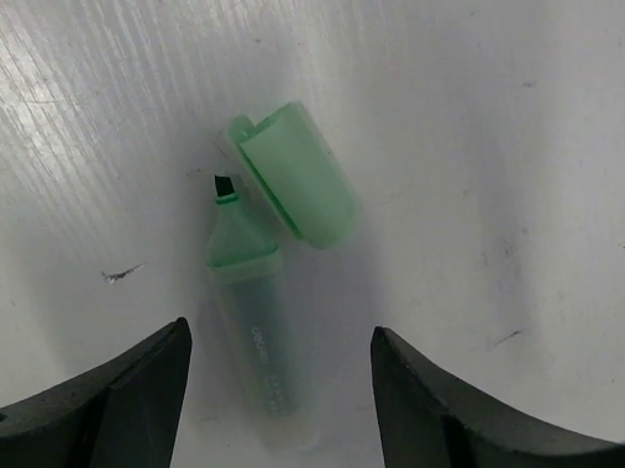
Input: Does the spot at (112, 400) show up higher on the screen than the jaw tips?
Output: no
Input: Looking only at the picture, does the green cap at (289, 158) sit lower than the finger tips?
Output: no
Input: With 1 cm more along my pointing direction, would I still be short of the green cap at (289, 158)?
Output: yes
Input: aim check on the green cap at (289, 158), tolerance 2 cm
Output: no
